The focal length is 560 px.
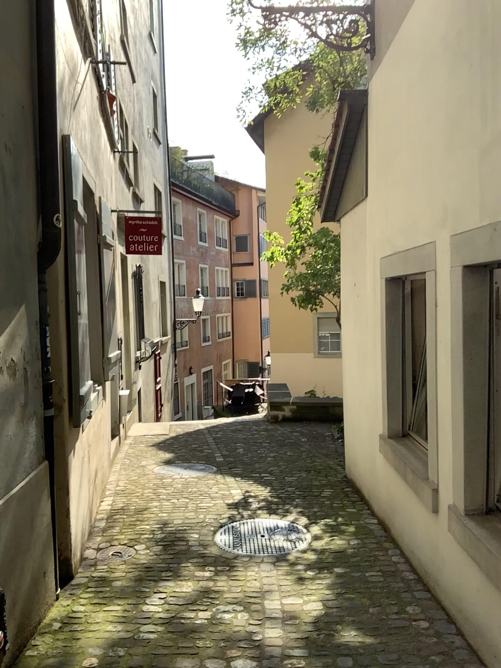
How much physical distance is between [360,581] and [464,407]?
1368 mm

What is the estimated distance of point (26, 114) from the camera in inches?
112

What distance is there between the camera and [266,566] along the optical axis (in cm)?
356

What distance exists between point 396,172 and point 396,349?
1.31m

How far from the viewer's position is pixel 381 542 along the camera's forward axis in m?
3.92

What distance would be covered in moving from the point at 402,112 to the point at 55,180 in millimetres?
2141

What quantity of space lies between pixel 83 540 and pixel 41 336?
1.71 meters

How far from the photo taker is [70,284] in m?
3.41

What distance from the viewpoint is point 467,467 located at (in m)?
2.58

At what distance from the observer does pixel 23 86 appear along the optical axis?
111 inches

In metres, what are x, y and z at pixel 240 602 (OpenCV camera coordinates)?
(-0.06, 1.46, 3.01)

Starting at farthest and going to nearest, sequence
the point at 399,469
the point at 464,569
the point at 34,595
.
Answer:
the point at 399,469 → the point at 34,595 → the point at 464,569

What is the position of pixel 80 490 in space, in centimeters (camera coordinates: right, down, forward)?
(-120, 112, 392)

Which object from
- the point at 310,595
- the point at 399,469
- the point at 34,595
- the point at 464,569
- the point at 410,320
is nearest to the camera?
the point at 464,569

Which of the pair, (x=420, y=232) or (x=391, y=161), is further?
(x=391, y=161)

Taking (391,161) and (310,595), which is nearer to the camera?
(310,595)

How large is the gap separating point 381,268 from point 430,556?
1.94 m

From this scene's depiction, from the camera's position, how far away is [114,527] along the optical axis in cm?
440

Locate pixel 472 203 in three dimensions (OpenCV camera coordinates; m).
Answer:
(0.94, -0.55, 2.37)

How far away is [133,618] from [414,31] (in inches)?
140

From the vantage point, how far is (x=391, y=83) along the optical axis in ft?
12.5

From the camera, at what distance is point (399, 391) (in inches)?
165

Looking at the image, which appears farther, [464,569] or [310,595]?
[310,595]
